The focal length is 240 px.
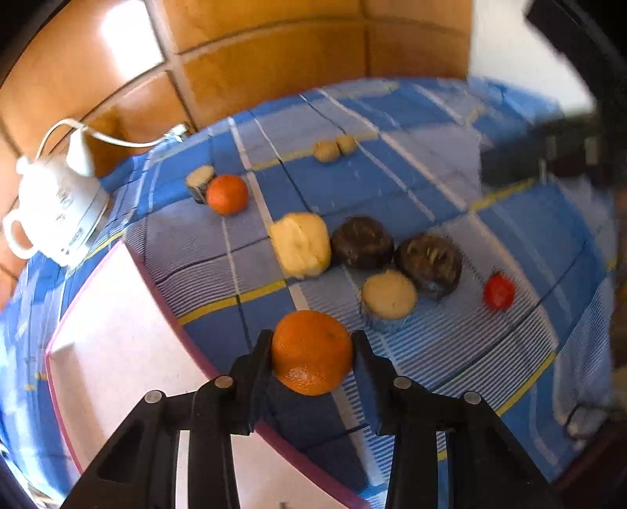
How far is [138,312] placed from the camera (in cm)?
17.0

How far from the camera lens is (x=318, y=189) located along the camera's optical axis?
221mm

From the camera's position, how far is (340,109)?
0.31 m

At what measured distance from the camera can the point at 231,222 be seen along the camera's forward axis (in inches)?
8.30

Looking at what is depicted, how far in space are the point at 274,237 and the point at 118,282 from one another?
17.7cm

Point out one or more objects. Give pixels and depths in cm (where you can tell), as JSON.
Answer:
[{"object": "orange", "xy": [312, 351], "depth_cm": 9.9}, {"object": "white kettle", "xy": [55, 212]}, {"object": "blue checked cloth", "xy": [412, 184], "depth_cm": 21.2}]

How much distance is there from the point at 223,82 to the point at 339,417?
1.662 feet

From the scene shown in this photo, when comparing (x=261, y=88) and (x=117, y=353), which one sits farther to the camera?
(x=261, y=88)

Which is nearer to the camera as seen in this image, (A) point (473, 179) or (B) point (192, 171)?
(A) point (473, 179)

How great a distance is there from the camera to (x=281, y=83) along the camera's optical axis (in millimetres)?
360

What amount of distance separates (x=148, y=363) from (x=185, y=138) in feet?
1.26

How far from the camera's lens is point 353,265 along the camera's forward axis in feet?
0.51

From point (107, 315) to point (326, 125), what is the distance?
351mm

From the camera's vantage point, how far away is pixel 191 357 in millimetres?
118

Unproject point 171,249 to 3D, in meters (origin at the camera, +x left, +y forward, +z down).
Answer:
(0.134, 0.202, -0.023)

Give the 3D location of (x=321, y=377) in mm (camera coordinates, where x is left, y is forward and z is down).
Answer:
(-4, 97, 45)

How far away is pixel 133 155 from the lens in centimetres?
33.9

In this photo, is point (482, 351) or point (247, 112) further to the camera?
point (247, 112)
